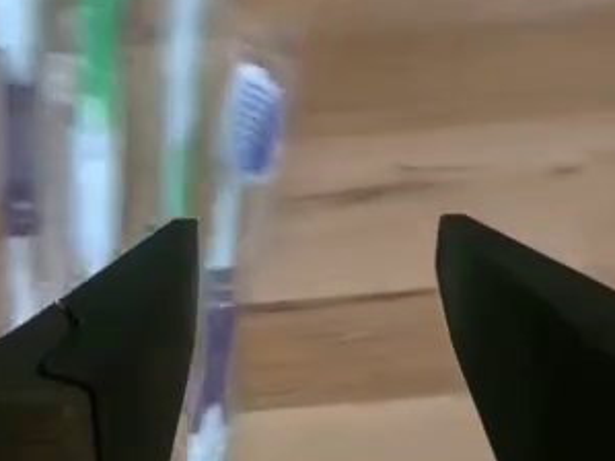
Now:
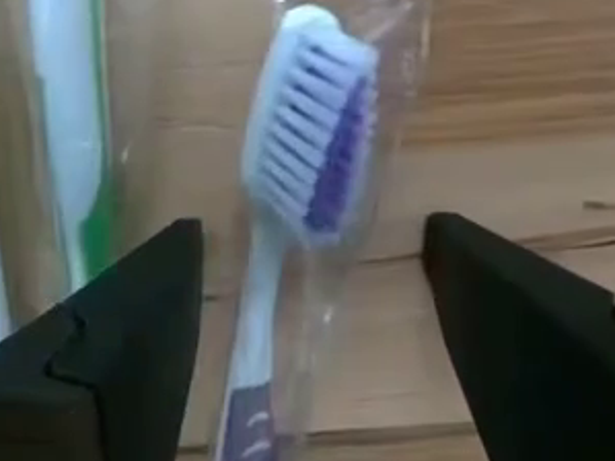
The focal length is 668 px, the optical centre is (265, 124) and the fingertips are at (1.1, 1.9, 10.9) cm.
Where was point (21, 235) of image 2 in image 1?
[144, 172]
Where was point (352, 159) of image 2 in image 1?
[273, 140]
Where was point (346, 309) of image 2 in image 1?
[276, 225]
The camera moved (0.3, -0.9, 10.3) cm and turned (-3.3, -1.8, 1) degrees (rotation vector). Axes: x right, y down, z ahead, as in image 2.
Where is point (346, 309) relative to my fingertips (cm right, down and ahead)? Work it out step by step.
Match in image 1: (276, 225)
Lens distortion: small
With the camera's turn undone = (276, 225) rotated by (3.3, 1.8, -1) degrees = (298, 186)
Shift in y = 186 - 309 = -123 px
Pixels from centre = 186 - 124 = 62 px
Depth = (focal length * move down - pixels from centre * move ahead) / shift = (668 * (-0.9) - 62 * 10.3) / (-123) = (-601.2 - 638.6) / (-123) = -1239.8 / (-123) = 10.1 cm
Right of the camera = (x - centre x) * depth / focal length = (346 - 265) * 10.1 / 668 = 1.2 cm
Down from the camera = (y - centre y) * depth / focal length = (309 - 124) * 10.1 / 668 = 2.8 cm
From the fingertips = (right, down, depth) - fingertips = (1.2, 2.8, 10.1) - (1.1, 1.9, 10.9) = (0.1, 0.9, -0.8) cm
Between the fingers? yes
